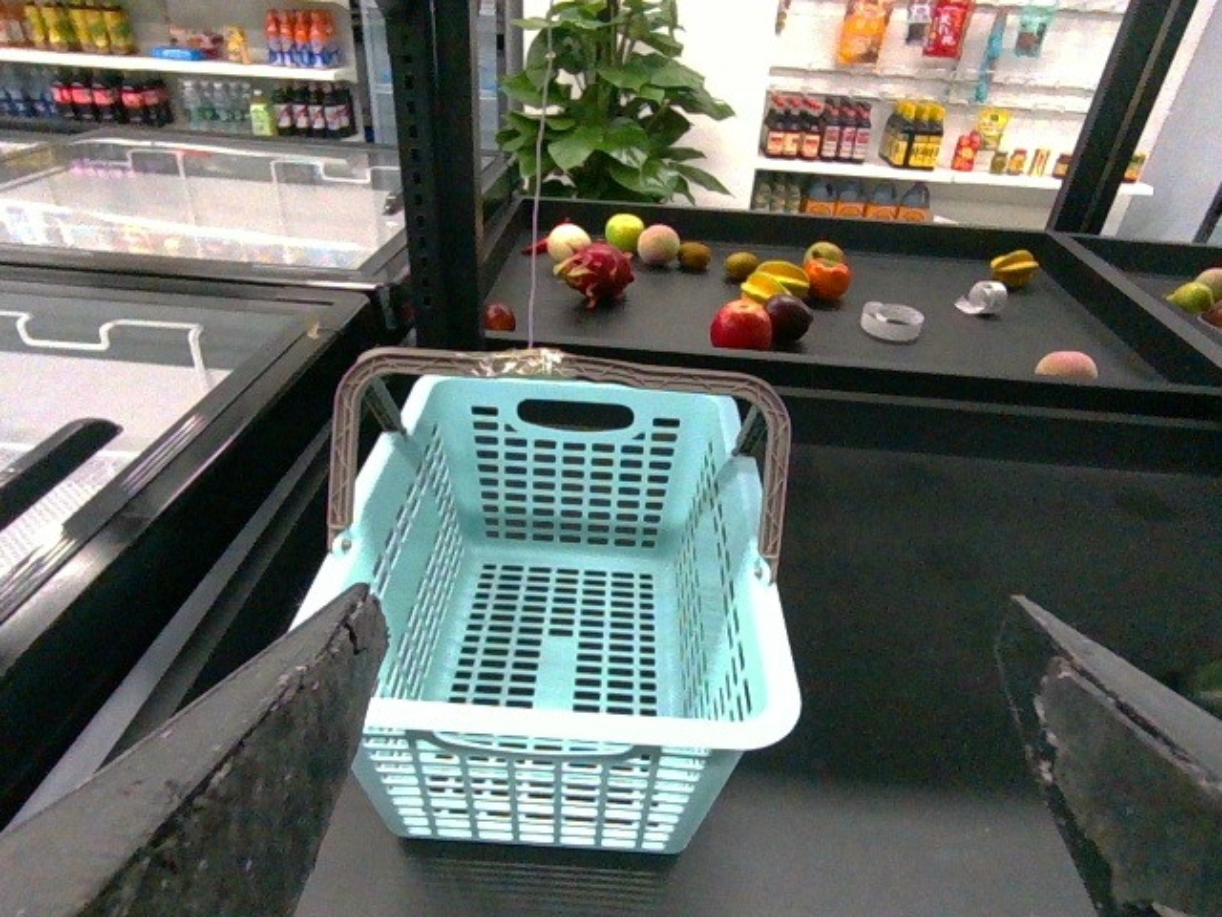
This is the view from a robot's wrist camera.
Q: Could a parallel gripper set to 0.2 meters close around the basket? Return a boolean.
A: false
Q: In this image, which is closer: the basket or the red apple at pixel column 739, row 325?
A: the basket
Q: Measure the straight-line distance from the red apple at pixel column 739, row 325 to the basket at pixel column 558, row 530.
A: around 0.563 meters
